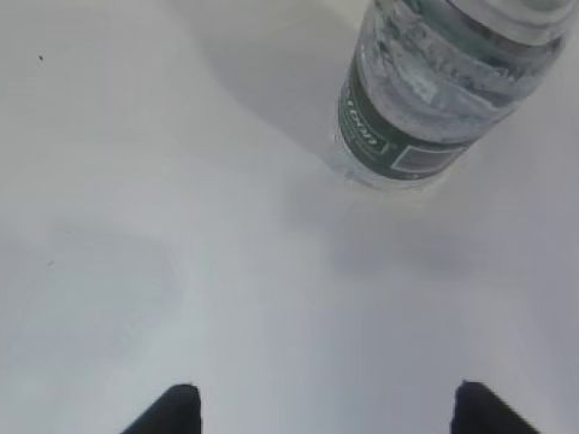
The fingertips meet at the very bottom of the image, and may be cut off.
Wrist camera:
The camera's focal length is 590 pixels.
I can touch the bottle at x=442, y=69 with my fingertips by moving 3.2 cm to the right, 6.6 cm up and 7.0 cm forward.
